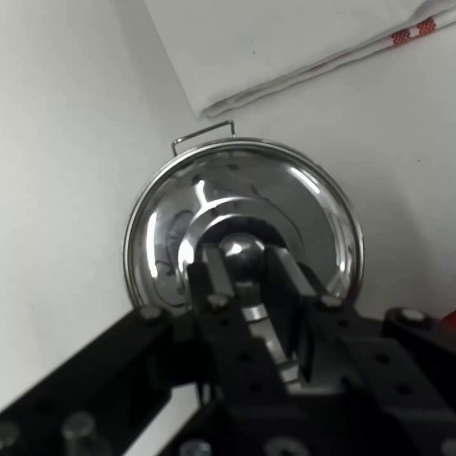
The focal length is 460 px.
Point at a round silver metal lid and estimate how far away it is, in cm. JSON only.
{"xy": [241, 185], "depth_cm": 20.5}
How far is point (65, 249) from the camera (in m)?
0.269
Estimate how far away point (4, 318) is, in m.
0.267
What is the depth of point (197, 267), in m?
0.160
